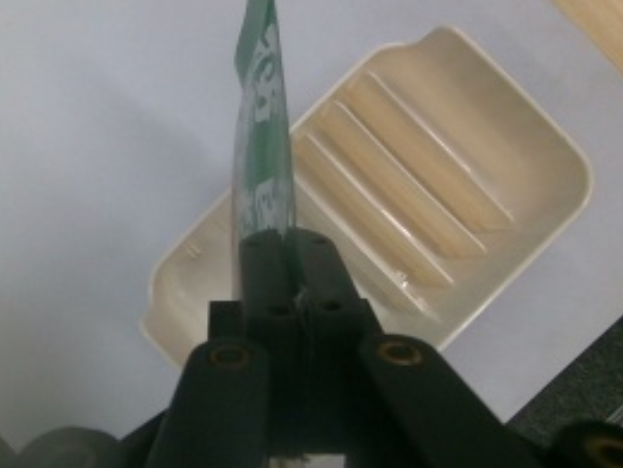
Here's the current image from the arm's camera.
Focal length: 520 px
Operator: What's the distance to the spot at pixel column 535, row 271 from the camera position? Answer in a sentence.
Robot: The depth is 38.4 cm.
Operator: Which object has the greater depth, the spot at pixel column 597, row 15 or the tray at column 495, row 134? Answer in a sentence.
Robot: The spot at pixel column 597, row 15 sits farther back.
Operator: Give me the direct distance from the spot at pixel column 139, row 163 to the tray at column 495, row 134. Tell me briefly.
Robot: About 23.3 cm, straight-line.
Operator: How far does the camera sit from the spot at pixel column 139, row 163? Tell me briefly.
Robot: About 35.6 cm.
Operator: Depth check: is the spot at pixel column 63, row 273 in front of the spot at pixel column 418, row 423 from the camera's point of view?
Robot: no
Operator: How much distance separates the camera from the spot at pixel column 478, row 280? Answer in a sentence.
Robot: That's 30.8 cm.
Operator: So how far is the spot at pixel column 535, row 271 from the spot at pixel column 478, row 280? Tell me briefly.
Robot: Somewhere around 9.7 cm.
